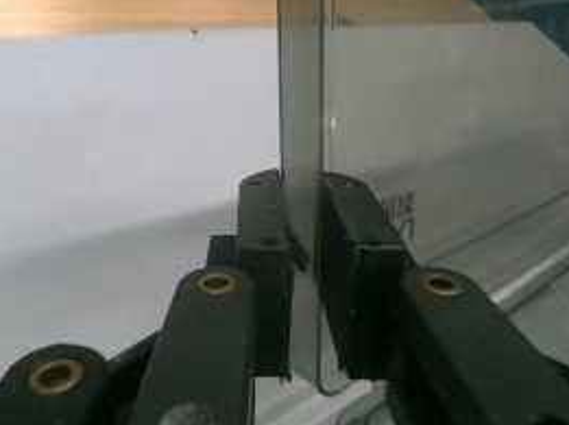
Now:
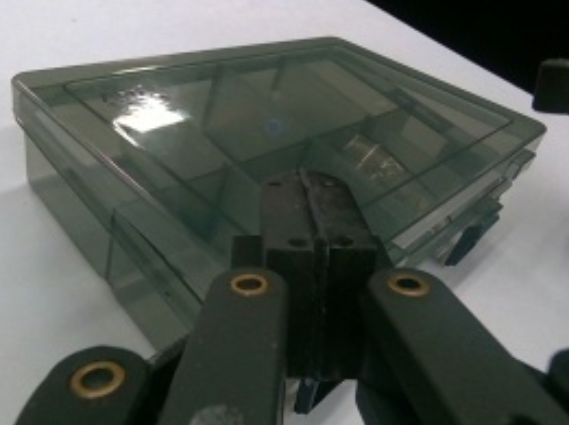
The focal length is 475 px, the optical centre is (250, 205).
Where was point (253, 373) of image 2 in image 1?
on the gripper
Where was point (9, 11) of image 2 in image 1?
[208, 77]
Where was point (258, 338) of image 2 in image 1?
on the gripper
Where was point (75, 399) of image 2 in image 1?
on the gripper
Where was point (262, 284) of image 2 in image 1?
on the gripper
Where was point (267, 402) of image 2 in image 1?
on the gripper
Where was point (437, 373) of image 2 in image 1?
on the gripper
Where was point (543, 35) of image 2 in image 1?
out of view
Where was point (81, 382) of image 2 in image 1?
on the gripper
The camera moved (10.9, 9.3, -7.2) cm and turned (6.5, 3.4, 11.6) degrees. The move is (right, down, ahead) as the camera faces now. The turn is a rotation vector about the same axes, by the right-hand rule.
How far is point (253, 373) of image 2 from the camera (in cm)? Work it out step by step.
Same point in image 1: it moves with the camera, so can't triangulate
Depth by eye ≈ 5.7 cm
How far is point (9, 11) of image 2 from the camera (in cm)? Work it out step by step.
Same point in image 1: (208, 77)
Lens distortion: small
Without the rotation = (208, 77) rotated by (-6.5, -3.4, -11.6) degrees = (162, 146)
Parallax in x = 162 − 9 = 153 px
Pixels from centre = 162 − 250 = -88 px
Depth = (focal length × move right − pixels from centre × move ahead) / parallax = (475 × 10.9 − (-88) × (-7.2)) / 153 = (5177.5 − 633.6) / 153 = 4543.9 / 153 = 29.7 cm
